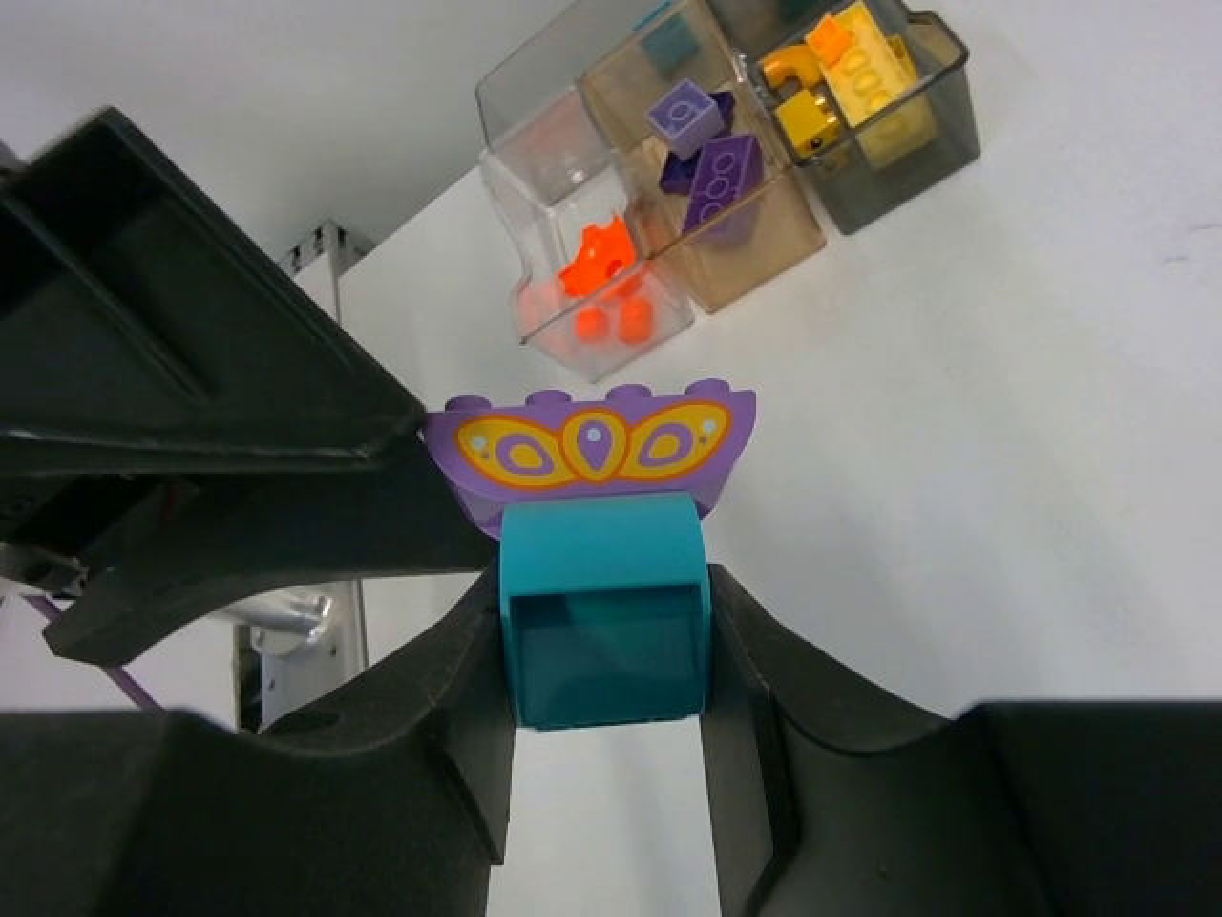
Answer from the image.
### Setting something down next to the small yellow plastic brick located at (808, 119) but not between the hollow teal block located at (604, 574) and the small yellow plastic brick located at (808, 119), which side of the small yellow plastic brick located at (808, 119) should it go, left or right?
right

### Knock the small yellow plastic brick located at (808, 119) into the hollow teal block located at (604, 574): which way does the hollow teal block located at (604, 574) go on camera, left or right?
left

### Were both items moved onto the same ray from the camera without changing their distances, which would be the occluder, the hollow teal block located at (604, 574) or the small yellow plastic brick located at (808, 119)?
the hollow teal block

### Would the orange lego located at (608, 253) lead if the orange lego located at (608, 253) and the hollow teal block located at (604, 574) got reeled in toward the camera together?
no

